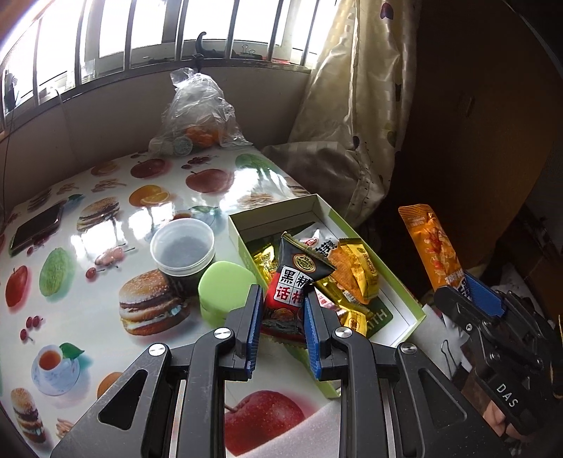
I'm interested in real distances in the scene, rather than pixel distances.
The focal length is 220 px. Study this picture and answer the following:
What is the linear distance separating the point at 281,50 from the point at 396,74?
0.401m

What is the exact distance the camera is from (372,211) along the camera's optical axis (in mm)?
632

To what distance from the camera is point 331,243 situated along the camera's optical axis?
0.917 feet

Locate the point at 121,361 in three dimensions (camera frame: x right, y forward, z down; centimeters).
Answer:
(-16.6, 15.3, 13.1)

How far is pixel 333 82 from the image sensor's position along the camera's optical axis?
0.571m

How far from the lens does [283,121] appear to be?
2.223 ft

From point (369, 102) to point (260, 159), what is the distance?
384 millimetres

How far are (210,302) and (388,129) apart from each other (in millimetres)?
651

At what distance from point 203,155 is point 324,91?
46.5cm

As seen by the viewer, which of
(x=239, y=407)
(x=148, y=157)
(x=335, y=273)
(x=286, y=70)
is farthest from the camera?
(x=286, y=70)

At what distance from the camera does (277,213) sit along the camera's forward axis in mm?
316

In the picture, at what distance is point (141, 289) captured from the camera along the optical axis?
217mm

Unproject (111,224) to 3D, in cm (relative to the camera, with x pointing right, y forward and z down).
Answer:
(-27.1, 27.1, -2.0)

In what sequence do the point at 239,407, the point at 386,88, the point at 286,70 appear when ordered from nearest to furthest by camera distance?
the point at 239,407 → the point at 386,88 → the point at 286,70

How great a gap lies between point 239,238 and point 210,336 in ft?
0.600

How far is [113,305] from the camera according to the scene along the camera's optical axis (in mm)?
192

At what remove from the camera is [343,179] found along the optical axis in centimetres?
63.4

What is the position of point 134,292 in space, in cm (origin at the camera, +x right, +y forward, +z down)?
(-17.5, 21.1, 6.7)

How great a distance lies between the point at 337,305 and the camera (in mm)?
217

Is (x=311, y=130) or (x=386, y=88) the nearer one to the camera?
(x=386, y=88)

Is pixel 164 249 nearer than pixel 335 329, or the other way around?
pixel 335 329

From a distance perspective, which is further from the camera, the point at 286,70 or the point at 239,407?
the point at 286,70

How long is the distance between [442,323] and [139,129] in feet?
2.467
